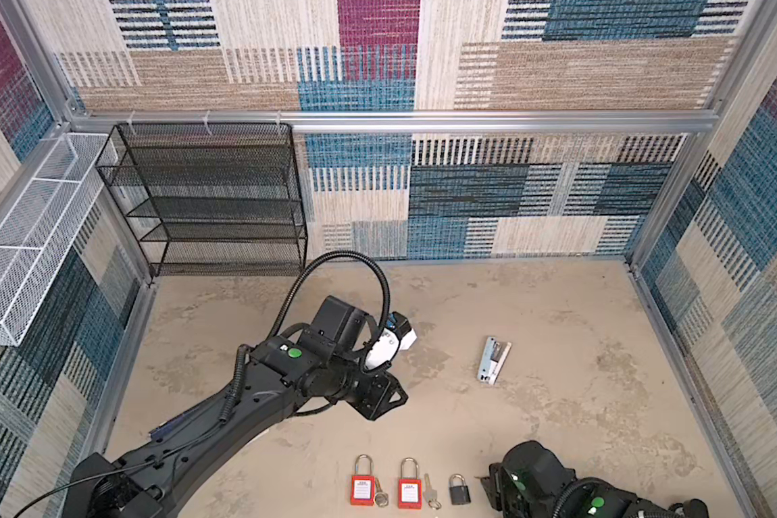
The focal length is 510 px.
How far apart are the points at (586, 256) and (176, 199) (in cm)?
98.2
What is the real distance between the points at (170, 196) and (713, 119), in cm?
110.0
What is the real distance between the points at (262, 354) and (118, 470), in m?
0.189
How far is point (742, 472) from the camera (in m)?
0.941
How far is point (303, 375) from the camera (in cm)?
57.2
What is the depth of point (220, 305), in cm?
116.3
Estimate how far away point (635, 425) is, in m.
0.968
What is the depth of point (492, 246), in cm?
126.3
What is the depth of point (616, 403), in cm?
99.9
